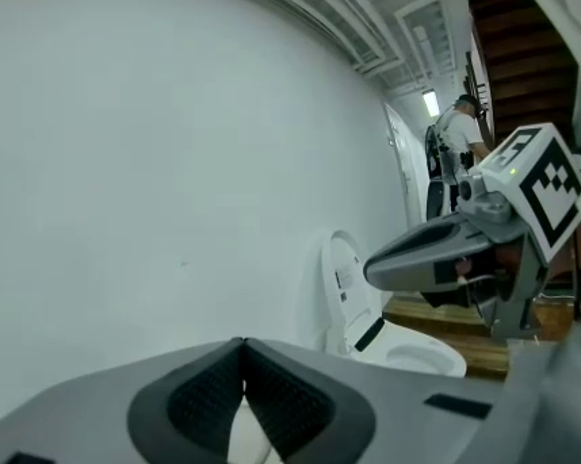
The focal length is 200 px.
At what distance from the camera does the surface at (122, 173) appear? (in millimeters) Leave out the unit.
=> 413
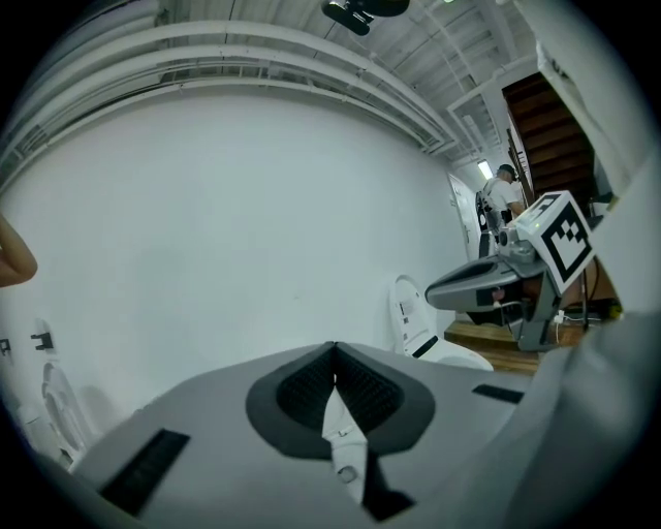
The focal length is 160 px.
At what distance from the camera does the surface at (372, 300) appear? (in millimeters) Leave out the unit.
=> 977
